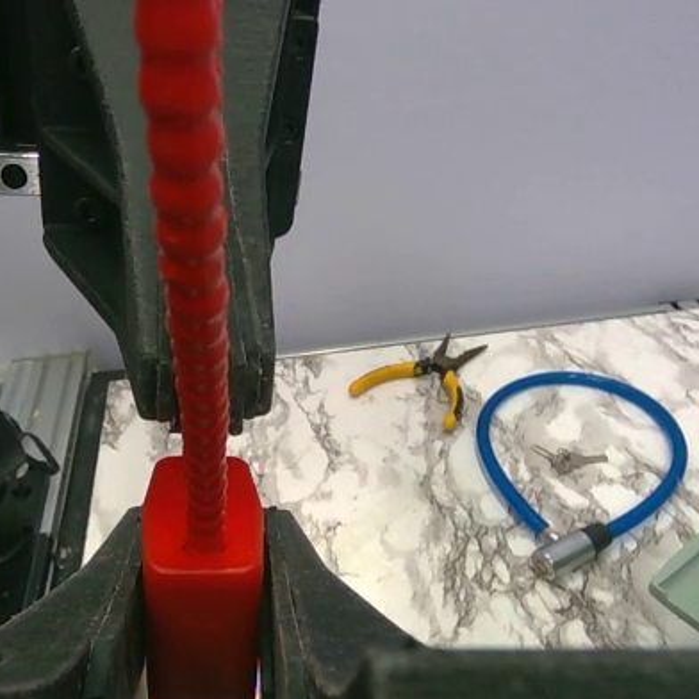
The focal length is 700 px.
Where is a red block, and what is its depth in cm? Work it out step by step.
Location: (204, 596)
Opposite edges: (145, 588), (261, 588)
Apparent size = 261 - 145 = 116 px
Physical size ≈ 1.7 cm
Distance from the camera = focal length × physical size / apparent size = 700 × 1.7 / 116 = 10.3 cm
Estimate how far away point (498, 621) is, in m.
0.506
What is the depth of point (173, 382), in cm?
10.4
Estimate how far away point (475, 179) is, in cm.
71.7
